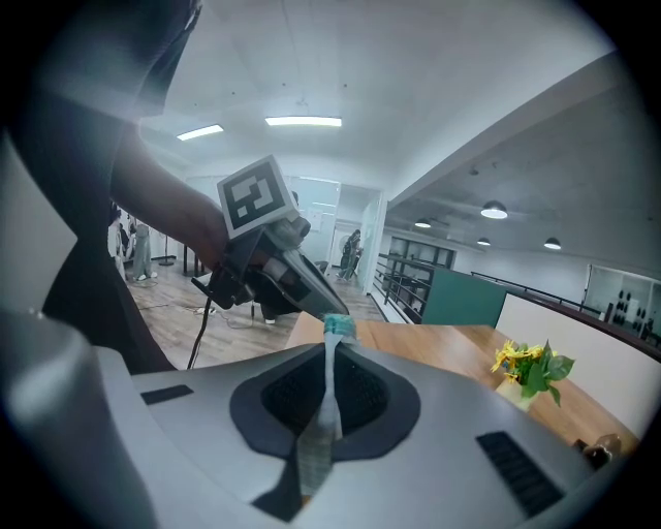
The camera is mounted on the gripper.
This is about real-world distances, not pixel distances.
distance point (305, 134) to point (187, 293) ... 3.52 m
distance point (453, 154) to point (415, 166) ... 0.92 m
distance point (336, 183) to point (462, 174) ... 2.54 m
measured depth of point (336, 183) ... 3.03 m
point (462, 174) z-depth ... 2.24 m
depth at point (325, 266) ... 2.96 m
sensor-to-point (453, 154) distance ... 1.12 m
